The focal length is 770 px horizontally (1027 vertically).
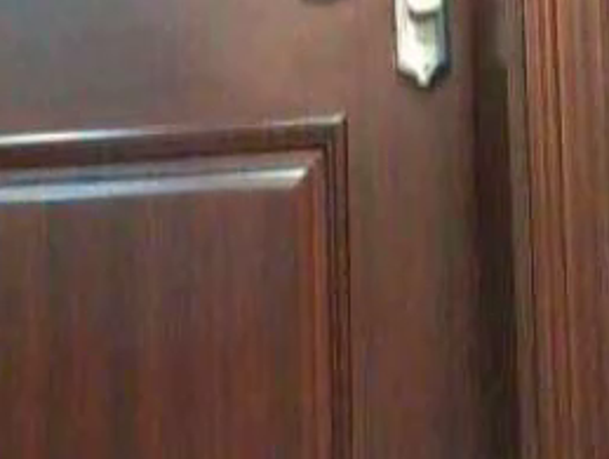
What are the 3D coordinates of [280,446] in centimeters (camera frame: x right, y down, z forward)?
(-2.3, 14.5, 68.4)

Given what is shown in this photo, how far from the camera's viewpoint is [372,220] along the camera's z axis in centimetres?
70.2

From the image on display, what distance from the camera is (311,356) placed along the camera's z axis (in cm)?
69.1

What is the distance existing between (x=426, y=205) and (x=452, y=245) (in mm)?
34

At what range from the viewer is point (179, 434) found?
0.682 m

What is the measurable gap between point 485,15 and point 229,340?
0.987 ft

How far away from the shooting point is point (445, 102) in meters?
0.711

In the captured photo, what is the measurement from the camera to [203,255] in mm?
696

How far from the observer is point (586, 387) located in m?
0.578

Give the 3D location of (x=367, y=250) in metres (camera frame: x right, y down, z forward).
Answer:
(0.053, 0.015, 0.700)

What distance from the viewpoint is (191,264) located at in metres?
0.695

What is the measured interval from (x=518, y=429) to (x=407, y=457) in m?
0.114

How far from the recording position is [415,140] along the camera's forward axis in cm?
70.8

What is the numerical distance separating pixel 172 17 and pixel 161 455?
305 millimetres

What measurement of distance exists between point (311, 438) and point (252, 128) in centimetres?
21.6

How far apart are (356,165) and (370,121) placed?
33 millimetres

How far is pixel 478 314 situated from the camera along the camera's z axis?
0.689 metres

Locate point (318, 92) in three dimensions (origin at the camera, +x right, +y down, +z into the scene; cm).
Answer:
(1.0, -9.2, 71.1)
